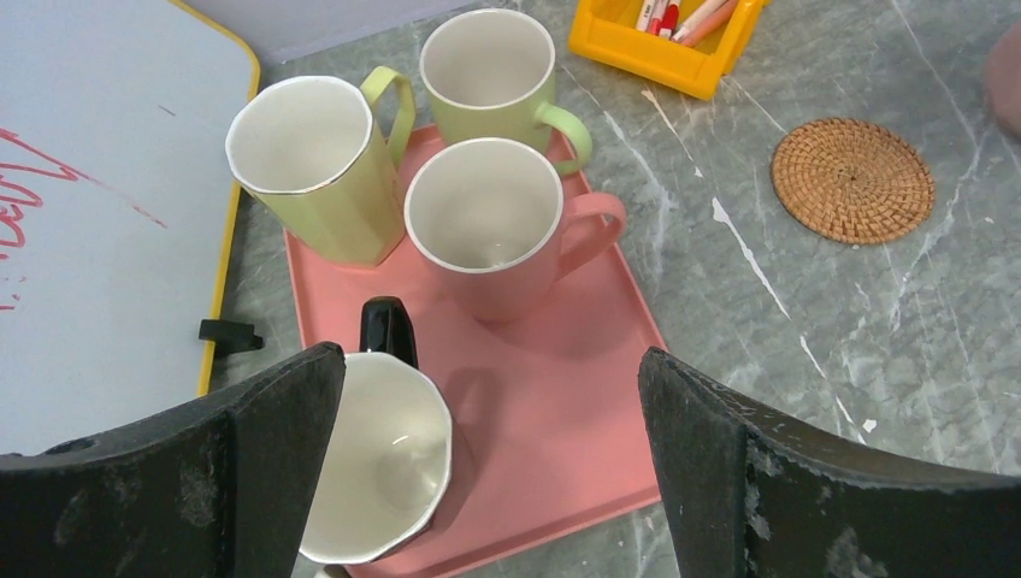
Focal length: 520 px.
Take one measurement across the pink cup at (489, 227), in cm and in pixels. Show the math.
Physical size ≈ 8.2 cm
Endpoints: (433, 273), (557, 173)
Size in pixels = √((557 − 433)² + (273 − 173)²) = 159 px
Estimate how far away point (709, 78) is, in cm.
37.2
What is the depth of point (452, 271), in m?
0.25
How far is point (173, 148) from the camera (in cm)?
35.8
